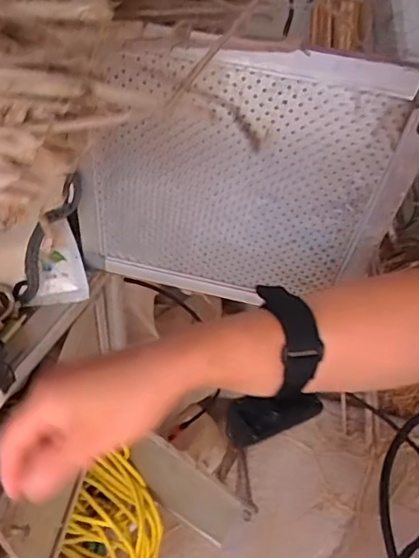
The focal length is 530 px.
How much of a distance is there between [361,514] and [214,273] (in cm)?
109.4

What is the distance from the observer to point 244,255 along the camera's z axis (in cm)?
49.2

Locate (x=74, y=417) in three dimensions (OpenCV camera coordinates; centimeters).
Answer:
(-7.9, 8.1, 30.6)

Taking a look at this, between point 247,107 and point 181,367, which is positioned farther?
point 247,107

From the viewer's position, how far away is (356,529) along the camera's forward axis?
52.32 inches

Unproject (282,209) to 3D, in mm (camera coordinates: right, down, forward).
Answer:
(60, -58, 441)

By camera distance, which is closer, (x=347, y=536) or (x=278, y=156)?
(x=278, y=156)

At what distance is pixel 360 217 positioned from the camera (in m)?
0.437

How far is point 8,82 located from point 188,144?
0.823 ft

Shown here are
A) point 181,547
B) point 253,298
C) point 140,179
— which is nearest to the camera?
point 140,179

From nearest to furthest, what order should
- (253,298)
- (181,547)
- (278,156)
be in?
1. (278,156)
2. (253,298)
3. (181,547)

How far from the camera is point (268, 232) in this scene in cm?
46.4

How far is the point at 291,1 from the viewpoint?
119.5 centimetres

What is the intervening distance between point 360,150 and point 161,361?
21.6cm

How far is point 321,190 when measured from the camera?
1.386 ft

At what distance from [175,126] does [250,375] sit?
0.199 metres

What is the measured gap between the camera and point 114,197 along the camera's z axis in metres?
0.475

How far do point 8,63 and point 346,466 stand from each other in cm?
143.3

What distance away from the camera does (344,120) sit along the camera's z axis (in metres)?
0.379

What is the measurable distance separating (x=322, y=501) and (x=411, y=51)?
4.178 ft

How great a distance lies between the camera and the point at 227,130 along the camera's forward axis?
0.398 meters

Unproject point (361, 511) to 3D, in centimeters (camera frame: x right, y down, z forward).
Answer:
(38.3, 58.9, 135.7)

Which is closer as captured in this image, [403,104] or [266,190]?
[403,104]
